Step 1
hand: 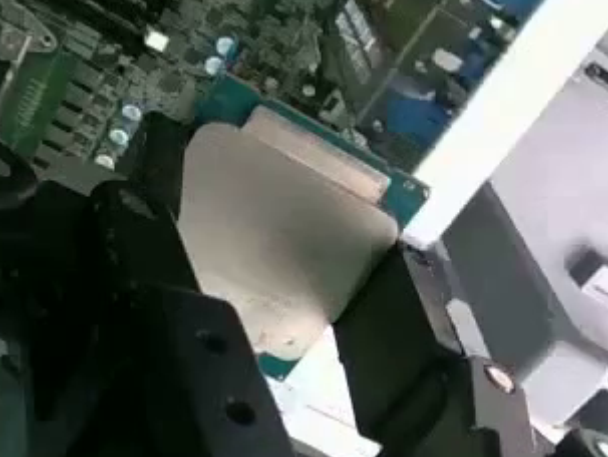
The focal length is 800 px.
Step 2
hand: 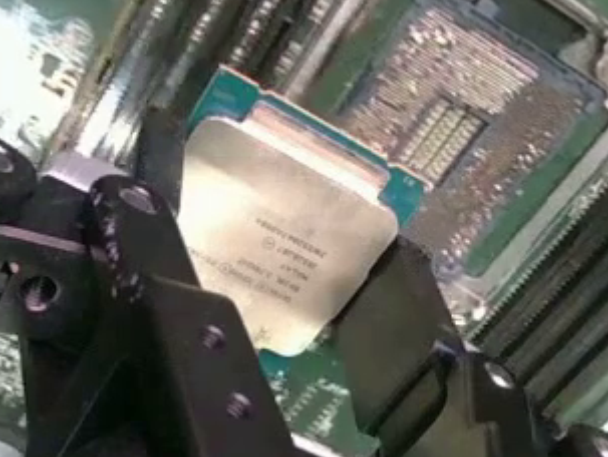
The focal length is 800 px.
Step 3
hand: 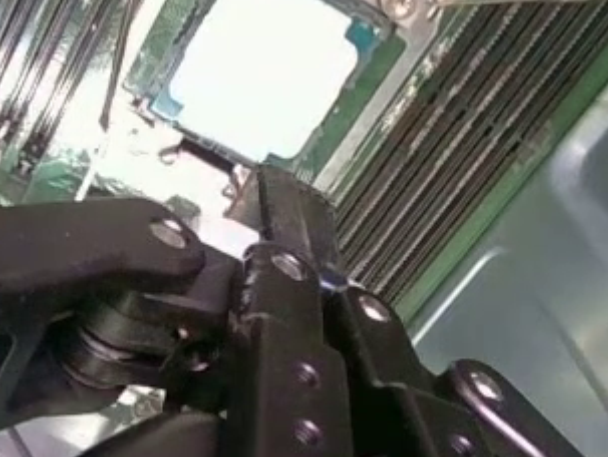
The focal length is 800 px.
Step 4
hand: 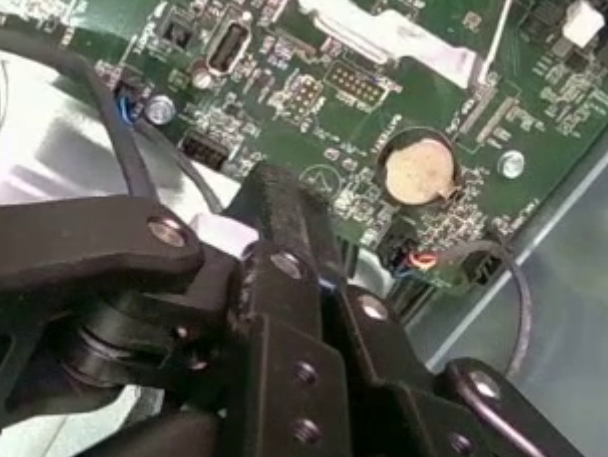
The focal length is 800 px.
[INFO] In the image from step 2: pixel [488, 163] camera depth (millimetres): 200
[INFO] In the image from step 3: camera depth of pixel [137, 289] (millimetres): 105
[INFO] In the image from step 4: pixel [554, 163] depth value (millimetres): 239
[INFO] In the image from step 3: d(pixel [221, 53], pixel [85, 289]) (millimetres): 141
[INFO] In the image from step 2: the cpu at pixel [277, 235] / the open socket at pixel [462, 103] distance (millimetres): 68
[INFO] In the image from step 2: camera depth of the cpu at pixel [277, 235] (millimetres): 147
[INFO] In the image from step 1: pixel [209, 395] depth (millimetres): 76
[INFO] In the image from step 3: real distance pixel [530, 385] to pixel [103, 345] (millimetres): 142
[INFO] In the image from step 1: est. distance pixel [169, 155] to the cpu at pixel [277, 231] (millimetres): 27
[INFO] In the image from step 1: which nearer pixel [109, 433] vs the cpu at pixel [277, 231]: pixel [109, 433]
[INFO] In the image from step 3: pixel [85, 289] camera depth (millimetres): 97
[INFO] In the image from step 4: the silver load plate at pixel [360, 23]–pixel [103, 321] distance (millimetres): 87
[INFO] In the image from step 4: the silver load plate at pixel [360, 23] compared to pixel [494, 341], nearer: silver load plate at pixel [360, 23]
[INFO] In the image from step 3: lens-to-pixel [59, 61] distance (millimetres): 226
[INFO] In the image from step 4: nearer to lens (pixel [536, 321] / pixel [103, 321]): pixel [103, 321]
